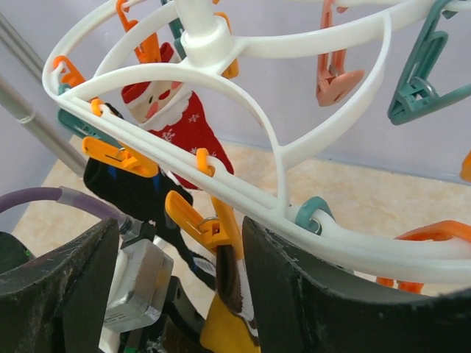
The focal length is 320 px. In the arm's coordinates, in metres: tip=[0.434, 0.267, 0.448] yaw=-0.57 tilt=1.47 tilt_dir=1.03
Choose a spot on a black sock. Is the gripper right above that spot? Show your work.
Black sock: pixel (126, 184)
Spot straight below the gripper: (259, 341)
Error right in the image ~ -0.064 m
Error up in the image ~ 0.071 m
Image right, in the arm's axes = (cos(yaw), sin(yaw)) = (cos(-0.57), sin(-0.57)) = (0.842, -0.540)
Image up, in the arm's axes = (-sin(yaw), cos(yaw)) = (0.540, 0.842)
Move = error right * image right + error up * image up = -0.064 * (0.842, -0.540) + 0.071 * (0.540, 0.842) = (-0.016, 0.094) m
Target = tip + move = (0.434, 0.267) + (-0.016, 0.094) = (0.418, 0.361) m
Length of the move = sqrt((-0.016)**2 + 0.094**2) = 0.095 m
Lined up (within 0.02 m)? 0.095 >= 0.02, so no
